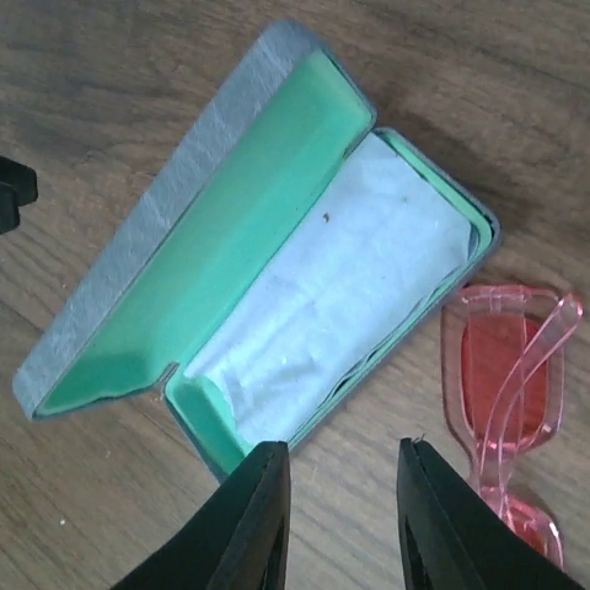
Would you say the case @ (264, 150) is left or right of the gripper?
With respect to the fingers, the case @ (264, 150) is located on the left.
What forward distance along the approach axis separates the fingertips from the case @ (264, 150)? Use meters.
Ignoring sideways offset, the case @ (264, 150) is ahead of the fingertips along the gripper's pointing direction by 0.085 m.
